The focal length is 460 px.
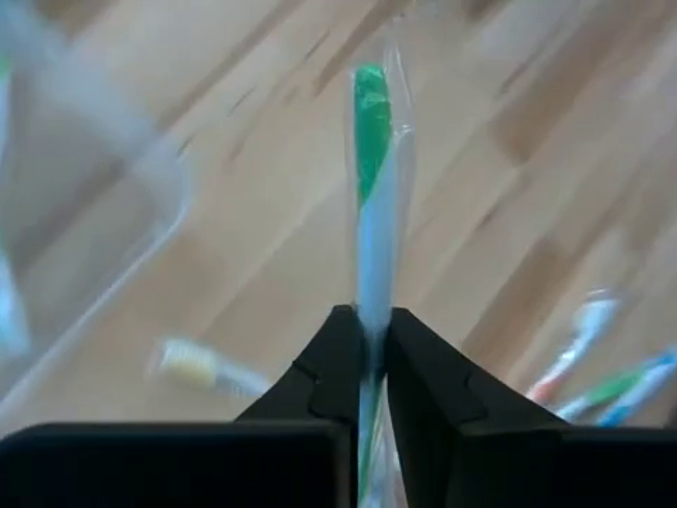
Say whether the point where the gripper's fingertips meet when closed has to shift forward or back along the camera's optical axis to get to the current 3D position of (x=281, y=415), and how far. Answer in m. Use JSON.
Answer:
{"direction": "back", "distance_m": 0.049}

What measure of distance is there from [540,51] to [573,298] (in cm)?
18.0

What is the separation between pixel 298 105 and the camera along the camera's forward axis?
0.270m

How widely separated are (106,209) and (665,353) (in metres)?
0.417

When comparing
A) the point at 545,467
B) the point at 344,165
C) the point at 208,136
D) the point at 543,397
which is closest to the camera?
the point at 545,467

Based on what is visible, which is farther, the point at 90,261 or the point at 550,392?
the point at 550,392

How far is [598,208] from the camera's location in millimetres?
345

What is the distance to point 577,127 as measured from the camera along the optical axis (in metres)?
0.339

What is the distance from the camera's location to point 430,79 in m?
0.299

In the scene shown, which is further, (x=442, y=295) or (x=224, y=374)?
(x=442, y=295)

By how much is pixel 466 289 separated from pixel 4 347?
0.263 m

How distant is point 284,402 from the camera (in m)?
0.063

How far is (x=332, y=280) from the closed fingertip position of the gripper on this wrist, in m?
0.167

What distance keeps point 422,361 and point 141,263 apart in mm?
203

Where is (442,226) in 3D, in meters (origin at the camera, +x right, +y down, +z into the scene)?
(0.068, -0.018, 0.302)

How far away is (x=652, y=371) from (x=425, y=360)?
1.215ft

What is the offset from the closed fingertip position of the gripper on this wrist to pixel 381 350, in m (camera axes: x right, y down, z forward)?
(0.001, 0.000, -0.016)

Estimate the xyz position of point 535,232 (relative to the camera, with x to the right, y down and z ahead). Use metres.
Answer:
(0.139, -0.015, 0.326)

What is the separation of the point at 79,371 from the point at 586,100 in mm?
379

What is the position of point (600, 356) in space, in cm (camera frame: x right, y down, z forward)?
(19.7, 7.7, 34.5)

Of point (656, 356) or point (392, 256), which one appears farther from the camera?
point (656, 356)

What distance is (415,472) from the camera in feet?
0.242

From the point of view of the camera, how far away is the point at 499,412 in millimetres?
61

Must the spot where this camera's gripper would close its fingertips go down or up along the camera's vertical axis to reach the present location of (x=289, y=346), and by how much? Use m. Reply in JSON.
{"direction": "down", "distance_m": 0.034}

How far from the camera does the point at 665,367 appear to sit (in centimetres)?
36.4

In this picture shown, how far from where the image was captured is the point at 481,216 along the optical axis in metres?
0.312

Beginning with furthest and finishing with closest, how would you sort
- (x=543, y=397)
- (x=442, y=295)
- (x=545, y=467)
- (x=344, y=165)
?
(x=543, y=397), (x=442, y=295), (x=344, y=165), (x=545, y=467)
